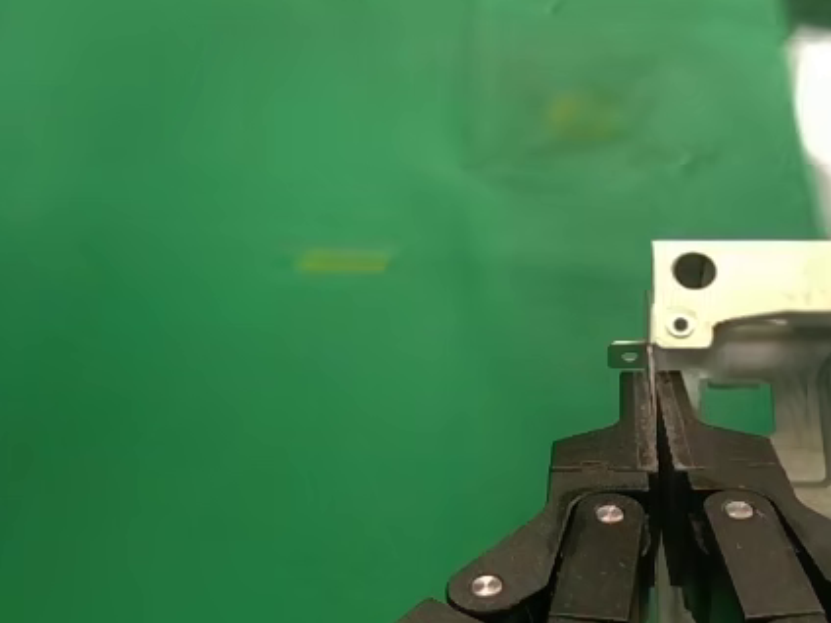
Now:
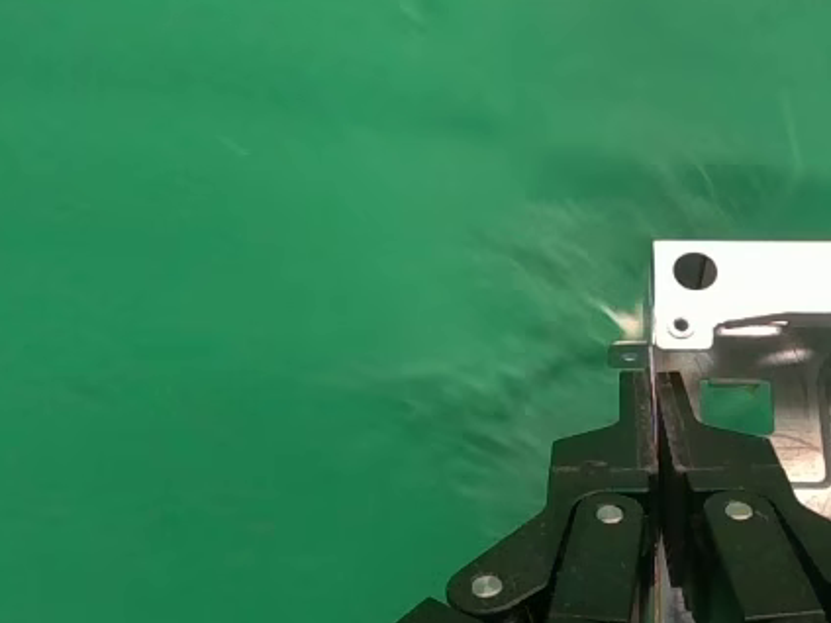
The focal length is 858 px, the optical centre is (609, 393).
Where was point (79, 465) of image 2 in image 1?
out of view
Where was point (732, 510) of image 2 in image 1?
on the gripper
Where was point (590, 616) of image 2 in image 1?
on the gripper
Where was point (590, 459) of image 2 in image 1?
on the gripper
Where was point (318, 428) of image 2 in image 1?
out of view
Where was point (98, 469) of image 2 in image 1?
out of view
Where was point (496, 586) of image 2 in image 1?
on the gripper
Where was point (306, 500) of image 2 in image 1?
out of view
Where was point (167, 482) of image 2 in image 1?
out of view
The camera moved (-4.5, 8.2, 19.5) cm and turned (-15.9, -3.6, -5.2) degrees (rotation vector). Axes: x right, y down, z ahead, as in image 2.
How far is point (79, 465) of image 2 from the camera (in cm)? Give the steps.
Same point in image 1: out of view, so can't triangulate
Estimated depth ≈ 19.2 cm
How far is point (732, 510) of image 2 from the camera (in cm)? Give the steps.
Same point in image 1: it moves with the camera, so can't triangulate
Estimated depth ≈ 11.5 cm
